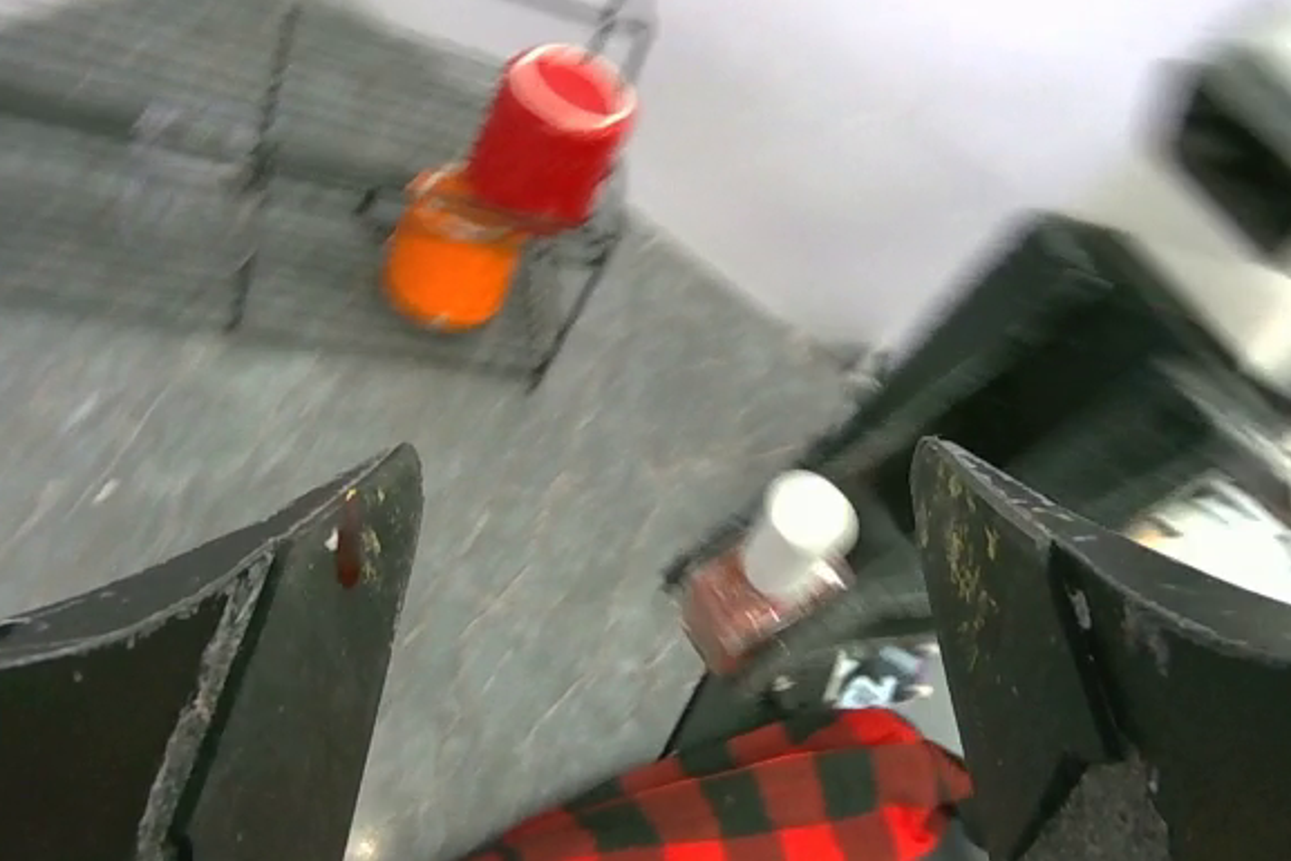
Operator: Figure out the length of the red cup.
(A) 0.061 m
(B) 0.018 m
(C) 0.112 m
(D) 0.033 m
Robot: (C) 0.112 m
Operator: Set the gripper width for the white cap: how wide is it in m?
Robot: 0.015 m.
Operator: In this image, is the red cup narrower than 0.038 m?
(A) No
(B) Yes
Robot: (A) No
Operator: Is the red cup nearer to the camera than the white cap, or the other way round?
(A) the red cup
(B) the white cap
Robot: (B) the white cap
